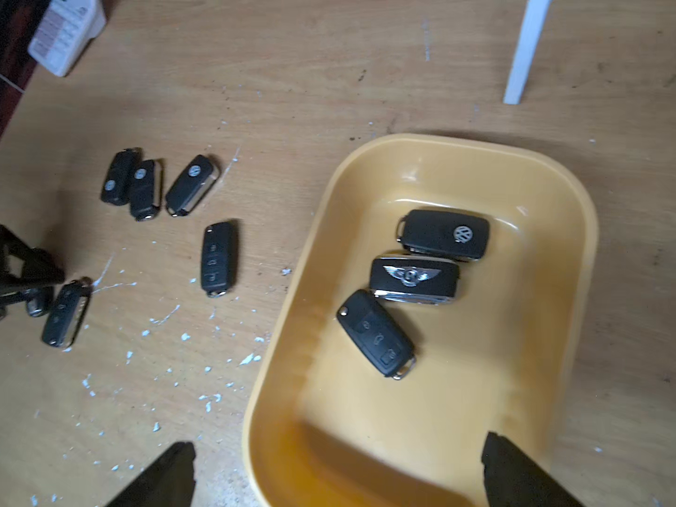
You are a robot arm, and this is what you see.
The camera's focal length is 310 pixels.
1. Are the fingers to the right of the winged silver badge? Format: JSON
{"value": false}
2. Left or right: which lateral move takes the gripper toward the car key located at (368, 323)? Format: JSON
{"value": "right"}
